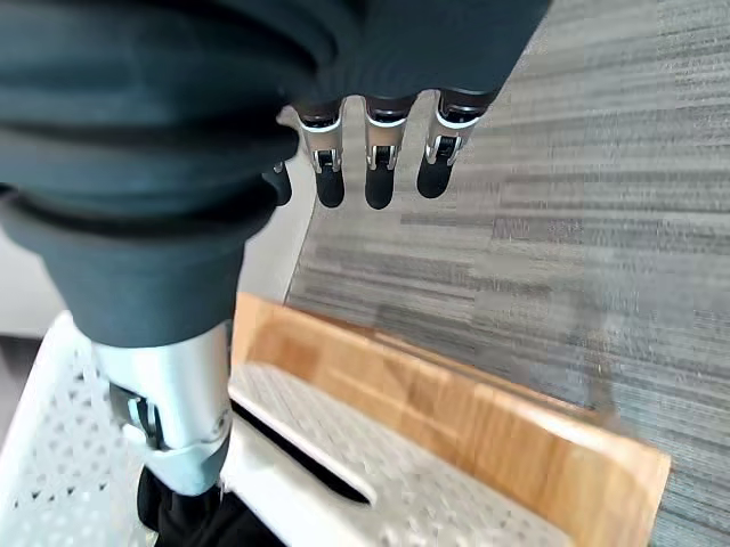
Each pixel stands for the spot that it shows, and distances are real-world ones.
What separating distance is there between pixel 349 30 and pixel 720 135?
2.286ft

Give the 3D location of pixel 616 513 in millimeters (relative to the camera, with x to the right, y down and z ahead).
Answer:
(112, 93, 149)

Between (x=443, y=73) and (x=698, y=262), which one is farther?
(x=698, y=262)

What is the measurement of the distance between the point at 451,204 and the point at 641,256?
31.0 centimetres

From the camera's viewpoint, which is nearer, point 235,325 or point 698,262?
point 235,325

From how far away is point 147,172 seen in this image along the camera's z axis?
0.155 feet

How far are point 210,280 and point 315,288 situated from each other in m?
0.782

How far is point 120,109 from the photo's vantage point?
4.4 cm

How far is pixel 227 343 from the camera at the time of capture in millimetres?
78

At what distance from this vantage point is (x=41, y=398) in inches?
7.45

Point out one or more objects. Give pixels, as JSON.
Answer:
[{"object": "wooden board", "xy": [479, 422]}]

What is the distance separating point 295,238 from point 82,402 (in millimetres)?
699

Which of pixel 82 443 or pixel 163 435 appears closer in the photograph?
pixel 163 435

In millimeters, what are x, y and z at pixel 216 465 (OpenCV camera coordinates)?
(-32, 43, 88)

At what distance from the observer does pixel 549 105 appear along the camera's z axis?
0.634 m

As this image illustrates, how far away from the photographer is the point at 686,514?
423 mm

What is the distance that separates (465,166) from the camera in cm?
69.8

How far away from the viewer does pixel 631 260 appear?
1.690 ft
